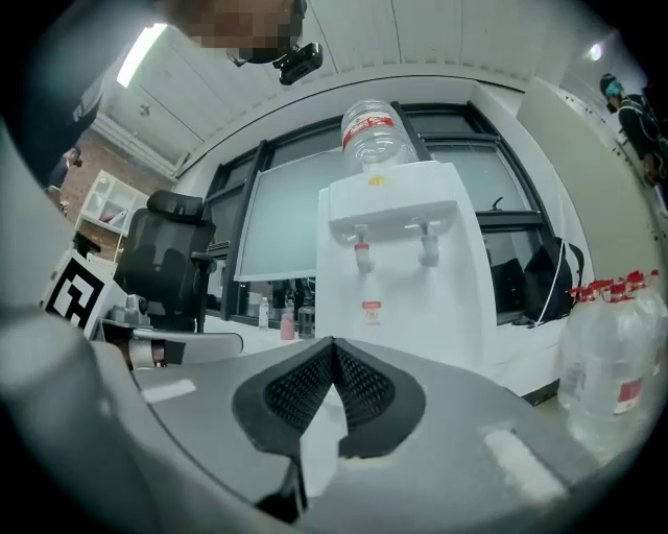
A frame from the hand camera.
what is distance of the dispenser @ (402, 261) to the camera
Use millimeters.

Approximately 268 millimeters.

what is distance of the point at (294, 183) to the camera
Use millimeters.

Approximately 1345 millimeters.

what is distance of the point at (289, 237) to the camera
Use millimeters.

Approximately 1224 millimeters.

